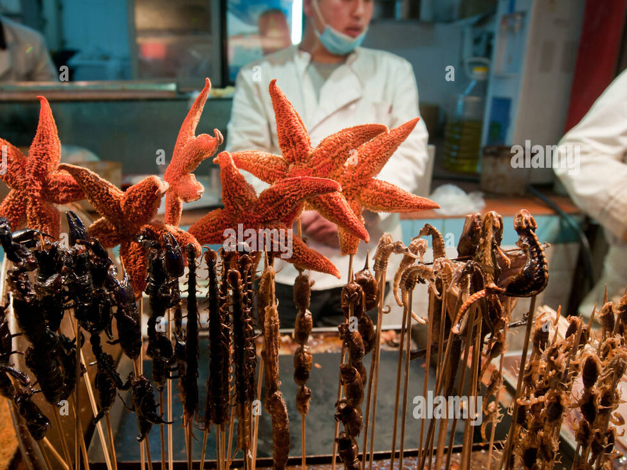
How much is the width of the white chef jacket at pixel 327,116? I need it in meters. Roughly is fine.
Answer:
0.48 meters
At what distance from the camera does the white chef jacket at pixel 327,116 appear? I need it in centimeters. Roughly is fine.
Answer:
128 centimeters
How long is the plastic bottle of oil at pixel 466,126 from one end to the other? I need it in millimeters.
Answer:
296 millimeters
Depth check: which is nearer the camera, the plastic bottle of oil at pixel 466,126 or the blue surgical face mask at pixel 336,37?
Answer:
The blue surgical face mask
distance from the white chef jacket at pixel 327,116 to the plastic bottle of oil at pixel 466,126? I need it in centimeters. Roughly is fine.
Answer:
53 centimeters
